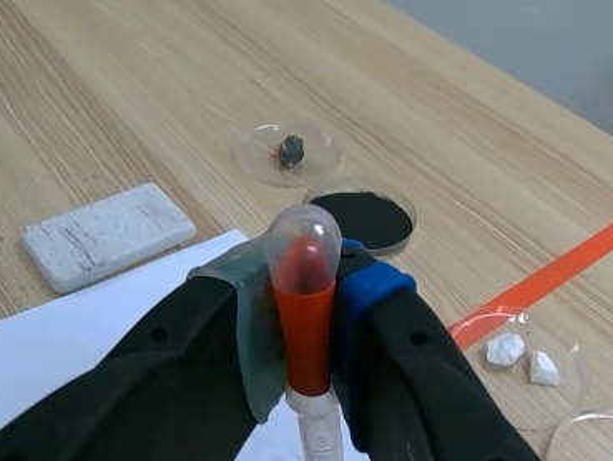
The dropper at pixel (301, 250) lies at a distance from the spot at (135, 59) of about 24.6 inches.
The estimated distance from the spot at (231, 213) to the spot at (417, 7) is 37.5 inches.
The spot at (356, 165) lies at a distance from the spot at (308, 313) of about 18.3 inches.
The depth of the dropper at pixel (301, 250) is 3.9 inches.
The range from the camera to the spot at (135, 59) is 26.6 inches.
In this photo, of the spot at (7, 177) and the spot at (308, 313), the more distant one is the spot at (7, 177).
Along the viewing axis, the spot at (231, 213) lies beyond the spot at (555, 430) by 5.2 inches.
